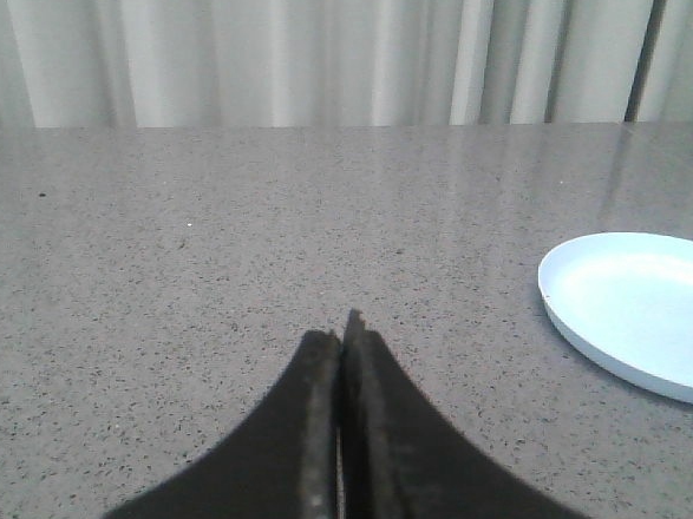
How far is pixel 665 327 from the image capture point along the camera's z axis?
394mm

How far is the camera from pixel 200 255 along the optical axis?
18.46 inches

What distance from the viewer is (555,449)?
0.307 metres

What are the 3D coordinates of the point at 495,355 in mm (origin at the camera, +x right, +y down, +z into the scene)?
(94, 61, 369)

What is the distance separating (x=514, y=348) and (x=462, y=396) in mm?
60

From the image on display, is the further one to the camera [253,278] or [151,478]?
[253,278]

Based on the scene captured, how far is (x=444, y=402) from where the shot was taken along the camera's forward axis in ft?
1.094

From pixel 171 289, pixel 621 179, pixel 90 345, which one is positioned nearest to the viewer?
pixel 90 345

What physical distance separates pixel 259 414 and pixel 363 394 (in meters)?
0.018

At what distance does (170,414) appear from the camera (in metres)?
0.323

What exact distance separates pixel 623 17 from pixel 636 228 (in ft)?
1.183

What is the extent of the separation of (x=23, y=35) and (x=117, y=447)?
22.78 inches

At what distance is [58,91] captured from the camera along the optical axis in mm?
718

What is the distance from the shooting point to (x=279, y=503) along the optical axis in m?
0.063

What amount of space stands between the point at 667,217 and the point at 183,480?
1.886ft

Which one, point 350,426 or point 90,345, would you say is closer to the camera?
point 350,426

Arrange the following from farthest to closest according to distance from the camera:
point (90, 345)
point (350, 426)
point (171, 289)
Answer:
point (171, 289), point (90, 345), point (350, 426)

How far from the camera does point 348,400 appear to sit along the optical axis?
0.345ft

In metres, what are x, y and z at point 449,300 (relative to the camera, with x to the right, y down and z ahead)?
(0.074, 0.029, 0.420)

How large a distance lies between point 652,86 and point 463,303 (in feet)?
1.839

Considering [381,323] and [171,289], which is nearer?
[381,323]

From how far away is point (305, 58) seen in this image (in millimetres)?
726

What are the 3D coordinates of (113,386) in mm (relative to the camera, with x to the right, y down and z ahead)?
(-135, 73, 340)
